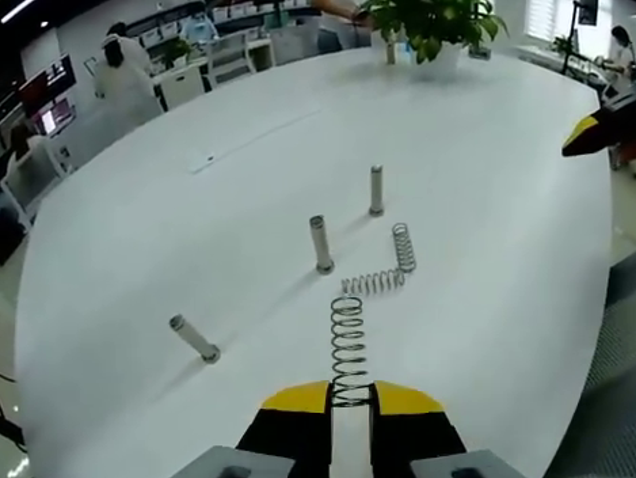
1. Quick one: depth of the surface at column 280, row 402? Reply in plain English.
About 8.3 centimeters.
2. Next: the surface at column 225, row 444 or the surface at column 379, row 67, which is closer to the camera? Reply in plain English.
The surface at column 225, row 444.
3. If I'm looking through this camera, how far away is the surface at column 193, row 53? Reply in plain English.
Roughly 271.2 centimeters from the viewpoint.
